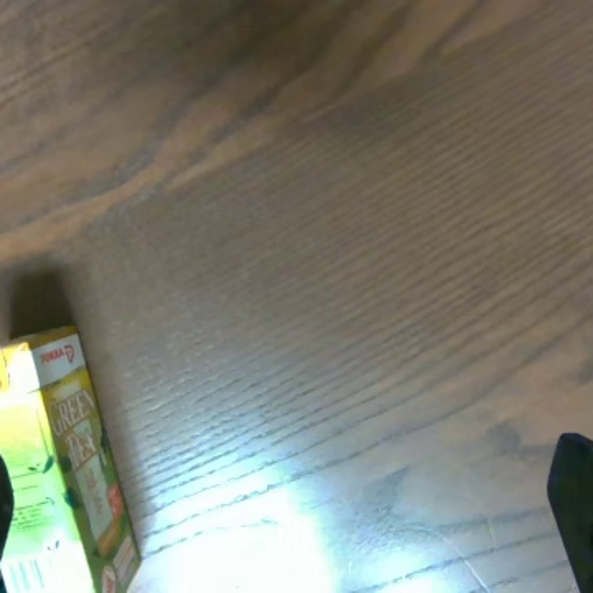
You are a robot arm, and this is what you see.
**Question:** how far in front of the tool tip is the juice carton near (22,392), along the approach
Tell me briefly.
**Answer:** Approximately 11.2 cm.

**Question:** Which way, and how far, should the hand shift sideways to be centered on the juice carton? Tell me briefly.
**Answer:** Roughly 10.3 cm to the left.

